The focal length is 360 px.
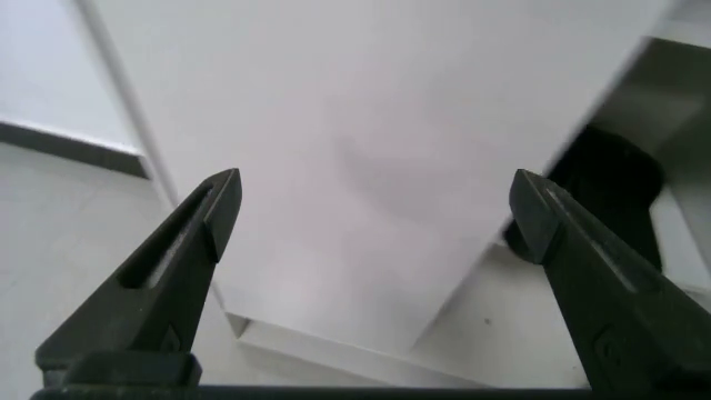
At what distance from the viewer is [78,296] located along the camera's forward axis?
1.919 ft

